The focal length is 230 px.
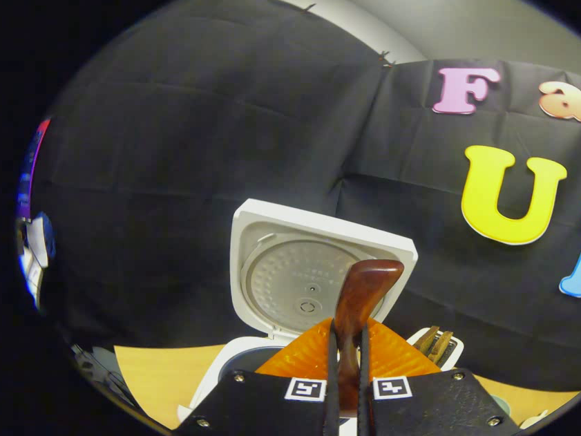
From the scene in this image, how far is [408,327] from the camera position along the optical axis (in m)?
0.591

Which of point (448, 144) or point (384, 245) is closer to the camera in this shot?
point (384, 245)

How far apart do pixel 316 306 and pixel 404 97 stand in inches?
38.28

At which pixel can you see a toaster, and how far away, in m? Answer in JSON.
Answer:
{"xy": [438, 345], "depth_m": 0.269}

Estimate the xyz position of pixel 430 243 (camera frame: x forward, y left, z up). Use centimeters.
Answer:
(58.8, -43.1, -9.1)

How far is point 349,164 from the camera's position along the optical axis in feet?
2.957

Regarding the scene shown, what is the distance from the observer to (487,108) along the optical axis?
0.452 m

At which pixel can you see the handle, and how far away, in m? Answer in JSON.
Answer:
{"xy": [362, 294], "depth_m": 0.099}

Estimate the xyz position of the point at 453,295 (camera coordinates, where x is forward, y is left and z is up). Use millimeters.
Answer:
(497, -474, -270)

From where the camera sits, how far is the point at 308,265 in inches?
10.73

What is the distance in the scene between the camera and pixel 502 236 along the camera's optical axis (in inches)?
15.75

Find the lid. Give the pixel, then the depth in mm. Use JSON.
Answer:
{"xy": [300, 283], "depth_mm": 284}

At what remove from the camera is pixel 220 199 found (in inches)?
35.34

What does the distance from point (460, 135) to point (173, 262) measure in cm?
124.0

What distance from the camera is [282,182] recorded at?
0.989 m

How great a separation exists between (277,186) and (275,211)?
0.733m

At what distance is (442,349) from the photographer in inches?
10.48

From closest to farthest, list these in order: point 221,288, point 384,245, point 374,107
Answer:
point 384,245 < point 374,107 < point 221,288

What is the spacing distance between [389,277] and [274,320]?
0.274 meters

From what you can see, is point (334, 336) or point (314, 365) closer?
point (314, 365)
